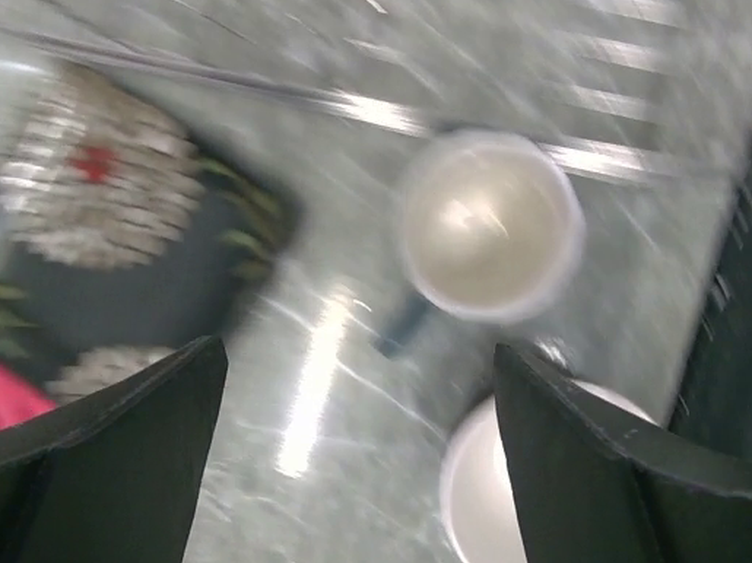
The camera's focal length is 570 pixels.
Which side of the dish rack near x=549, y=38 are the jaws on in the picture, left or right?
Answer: left
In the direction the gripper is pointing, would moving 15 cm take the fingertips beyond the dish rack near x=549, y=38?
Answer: nope
